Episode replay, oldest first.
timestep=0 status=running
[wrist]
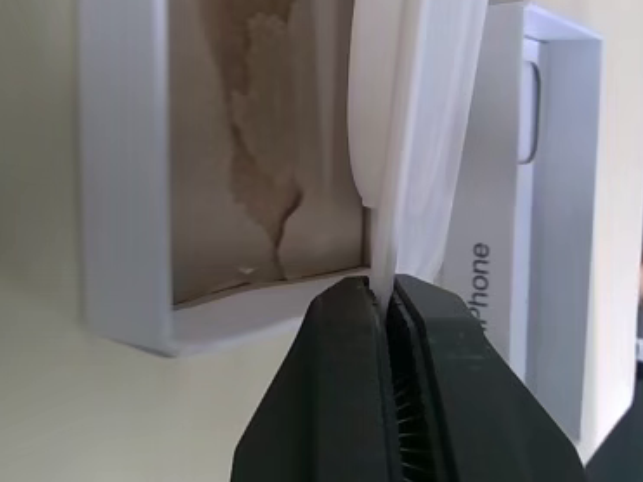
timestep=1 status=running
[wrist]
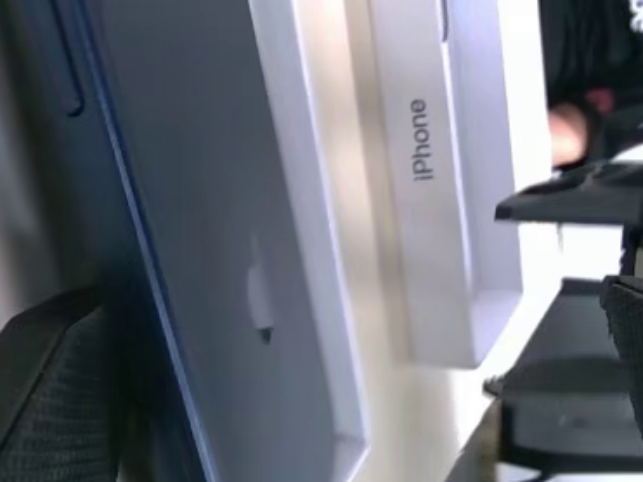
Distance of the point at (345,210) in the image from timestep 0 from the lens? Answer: Somewhere near 17.2 cm.
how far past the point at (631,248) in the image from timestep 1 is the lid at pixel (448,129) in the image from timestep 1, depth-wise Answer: Approximately 4.8 cm.
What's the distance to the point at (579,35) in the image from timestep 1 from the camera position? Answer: That's 93.9 cm.
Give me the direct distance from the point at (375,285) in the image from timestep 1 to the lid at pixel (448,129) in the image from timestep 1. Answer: About 6.7 cm apart.
